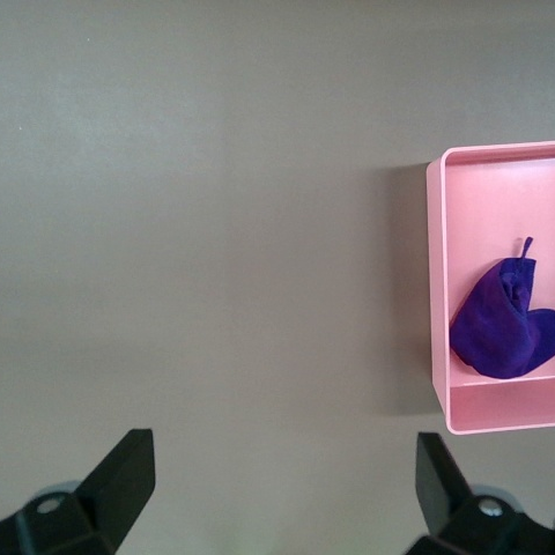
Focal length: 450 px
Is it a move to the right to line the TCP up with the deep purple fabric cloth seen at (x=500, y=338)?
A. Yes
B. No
A. Yes
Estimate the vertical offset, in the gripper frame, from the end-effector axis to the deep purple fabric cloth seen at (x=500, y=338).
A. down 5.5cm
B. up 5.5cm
A. down 5.5cm
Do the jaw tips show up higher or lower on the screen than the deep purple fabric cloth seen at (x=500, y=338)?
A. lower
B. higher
A. lower
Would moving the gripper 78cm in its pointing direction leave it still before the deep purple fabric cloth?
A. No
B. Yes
A. No
